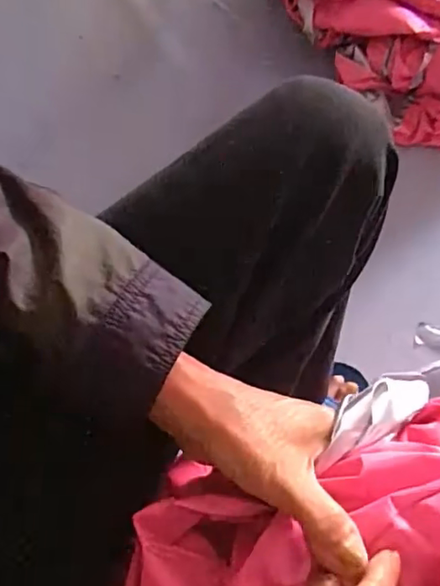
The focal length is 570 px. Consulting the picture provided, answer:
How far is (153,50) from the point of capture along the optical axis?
1269 millimetres

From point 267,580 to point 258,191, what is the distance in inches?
9.50

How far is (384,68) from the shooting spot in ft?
3.09

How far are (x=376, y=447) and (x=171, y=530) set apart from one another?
135 millimetres

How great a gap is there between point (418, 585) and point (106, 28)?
4.256ft

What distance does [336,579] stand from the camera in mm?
274

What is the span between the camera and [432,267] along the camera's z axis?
881mm

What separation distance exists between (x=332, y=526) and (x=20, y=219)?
258 mm

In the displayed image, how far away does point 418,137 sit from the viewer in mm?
961

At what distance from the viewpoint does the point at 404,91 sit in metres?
0.95

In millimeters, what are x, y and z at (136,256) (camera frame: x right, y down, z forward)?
(-51, -22, 365)

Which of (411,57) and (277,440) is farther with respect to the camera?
(411,57)

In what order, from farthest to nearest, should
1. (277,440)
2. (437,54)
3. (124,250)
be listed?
1. (437,54)
2. (124,250)
3. (277,440)

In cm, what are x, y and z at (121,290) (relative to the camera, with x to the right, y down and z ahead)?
(-5.8, 0.0, 34.6)

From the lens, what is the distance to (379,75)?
3.118ft

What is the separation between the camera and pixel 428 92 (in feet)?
3.02

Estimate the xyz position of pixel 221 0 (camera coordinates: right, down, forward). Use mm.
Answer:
(7, -576, 1166)

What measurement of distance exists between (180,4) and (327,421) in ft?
3.60

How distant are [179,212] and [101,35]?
3.482 feet

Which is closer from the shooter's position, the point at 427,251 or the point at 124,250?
the point at 124,250

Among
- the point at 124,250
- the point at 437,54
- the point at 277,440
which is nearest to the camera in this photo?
the point at 277,440

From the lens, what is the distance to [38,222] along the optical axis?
36.5cm
